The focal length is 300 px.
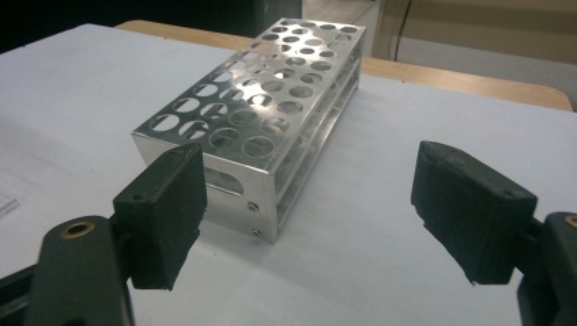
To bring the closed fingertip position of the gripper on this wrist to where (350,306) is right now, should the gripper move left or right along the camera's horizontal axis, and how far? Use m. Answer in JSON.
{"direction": "right", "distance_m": 0.029}

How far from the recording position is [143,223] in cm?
6.9

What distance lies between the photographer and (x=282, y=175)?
0.195 meters

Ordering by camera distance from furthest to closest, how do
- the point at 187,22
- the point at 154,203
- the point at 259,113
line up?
the point at 187,22
the point at 259,113
the point at 154,203

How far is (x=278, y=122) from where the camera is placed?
197 millimetres

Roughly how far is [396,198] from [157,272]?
0.684 feet

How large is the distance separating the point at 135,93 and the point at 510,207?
0.408 meters

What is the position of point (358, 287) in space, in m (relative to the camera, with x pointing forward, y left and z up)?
(0.189, -0.045, -0.080)

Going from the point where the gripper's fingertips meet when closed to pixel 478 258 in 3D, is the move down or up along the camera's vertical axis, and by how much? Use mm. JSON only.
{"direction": "down", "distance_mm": 17}

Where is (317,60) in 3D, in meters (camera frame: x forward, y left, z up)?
(0.266, -0.027, 0.092)

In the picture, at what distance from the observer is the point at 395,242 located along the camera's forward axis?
213 millimetres

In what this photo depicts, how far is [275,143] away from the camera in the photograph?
0.182 meters

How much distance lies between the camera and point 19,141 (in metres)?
0.308

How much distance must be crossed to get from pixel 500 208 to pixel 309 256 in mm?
154

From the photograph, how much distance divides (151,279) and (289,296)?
0.129 m

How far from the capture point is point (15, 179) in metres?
0.267

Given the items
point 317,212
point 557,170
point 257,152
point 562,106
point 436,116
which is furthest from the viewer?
point 562,106

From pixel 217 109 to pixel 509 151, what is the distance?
274mm

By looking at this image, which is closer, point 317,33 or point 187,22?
point 317,33

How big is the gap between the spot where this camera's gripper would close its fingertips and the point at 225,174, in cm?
8.9

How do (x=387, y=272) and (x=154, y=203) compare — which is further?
(x=387, y=272)

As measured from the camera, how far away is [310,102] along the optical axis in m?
0.216

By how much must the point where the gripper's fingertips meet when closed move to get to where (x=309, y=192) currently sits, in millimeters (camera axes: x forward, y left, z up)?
(137, -9, -18)

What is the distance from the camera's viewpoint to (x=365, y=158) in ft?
0.916

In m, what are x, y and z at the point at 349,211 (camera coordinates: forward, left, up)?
(0.234, -0.048, -0.038)

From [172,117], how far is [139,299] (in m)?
0.122

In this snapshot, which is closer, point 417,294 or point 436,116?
point 417,294
